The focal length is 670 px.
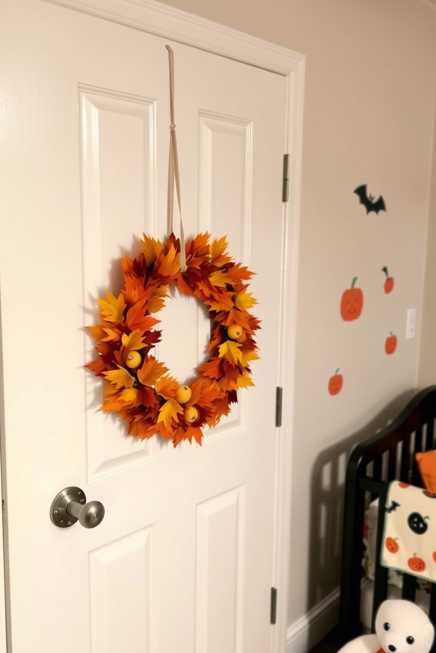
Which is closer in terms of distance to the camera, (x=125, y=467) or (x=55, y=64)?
(x=55, y=64)

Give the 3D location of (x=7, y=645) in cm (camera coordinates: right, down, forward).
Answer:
(-42, 64, 134)

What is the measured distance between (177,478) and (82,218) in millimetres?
694

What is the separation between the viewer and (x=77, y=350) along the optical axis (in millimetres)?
1393

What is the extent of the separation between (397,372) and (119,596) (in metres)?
1.59

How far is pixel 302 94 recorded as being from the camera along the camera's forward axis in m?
1.93

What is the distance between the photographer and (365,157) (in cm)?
234

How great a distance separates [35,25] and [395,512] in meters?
1.55

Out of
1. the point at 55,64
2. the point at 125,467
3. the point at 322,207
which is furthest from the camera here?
the point at 322,207

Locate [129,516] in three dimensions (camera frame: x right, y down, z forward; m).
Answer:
(-0.21, 0.44, 1.56)

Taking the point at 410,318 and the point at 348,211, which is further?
the point at 410,318

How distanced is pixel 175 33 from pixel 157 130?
0.72 ft

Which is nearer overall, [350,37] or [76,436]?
[76,436]

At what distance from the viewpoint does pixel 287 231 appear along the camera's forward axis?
1925 millimetres

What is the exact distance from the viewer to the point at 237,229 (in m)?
1.76

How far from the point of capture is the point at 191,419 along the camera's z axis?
156 centimetres

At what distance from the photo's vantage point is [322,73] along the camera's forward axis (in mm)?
2080

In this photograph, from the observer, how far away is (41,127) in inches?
50.6

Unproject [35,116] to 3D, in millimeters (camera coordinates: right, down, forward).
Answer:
(-340, -391, 1273)

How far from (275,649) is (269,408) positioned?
0.81 metres

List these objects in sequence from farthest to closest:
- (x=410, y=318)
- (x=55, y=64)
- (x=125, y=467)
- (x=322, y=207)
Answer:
(x=410, y=318) → (x=322, y=207) → (x=125, y=467) → (x=55, y=64)

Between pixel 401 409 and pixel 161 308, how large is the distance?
5.33 feet

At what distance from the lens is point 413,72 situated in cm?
255
